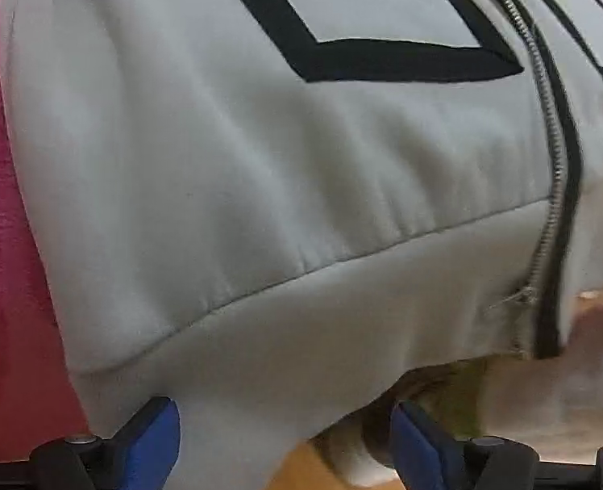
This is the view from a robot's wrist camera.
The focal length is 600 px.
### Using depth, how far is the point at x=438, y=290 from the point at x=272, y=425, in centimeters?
I'd say 7.9 cm.

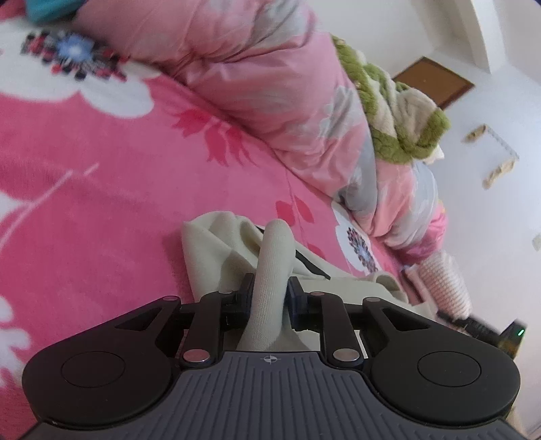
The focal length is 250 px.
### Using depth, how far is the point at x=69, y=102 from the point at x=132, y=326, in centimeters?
I'd say 17.8 cm.

